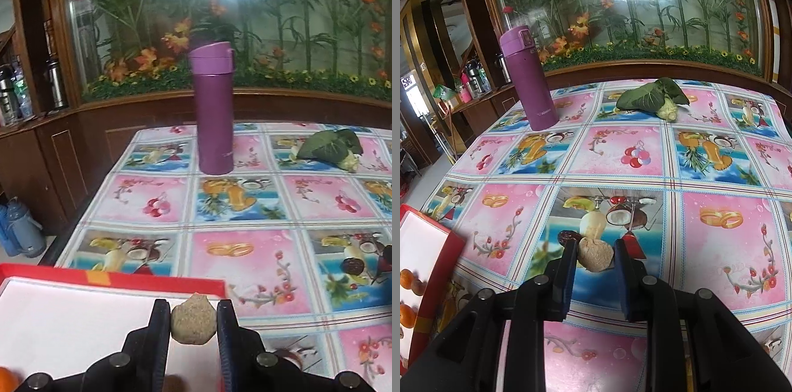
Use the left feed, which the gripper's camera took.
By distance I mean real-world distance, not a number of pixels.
The distance separating the spot at (3, 196) and the spot at (135, 152) is roughly 59.8 in.
The distance separating the spot at (361, 234) and the spot at (310, 259) is roughly 3.8 in.
The distance separating the spot at (117, 376) and the spot at (9, 305) is roughly 10.3 in.
The depth of the spot at (310, 259) is 11.6 in.
From the lens, the spot at (135, 152) is about 22.5 in away.
The spot at (206, 198) is at a depth of 16.5 in.
The distance between the lens and the spot at (9, 305) is 9.3 in.
Depth comparison of the spot at (3, 196) and the spot at (361, 234): the farther is the spot at (3, 196).
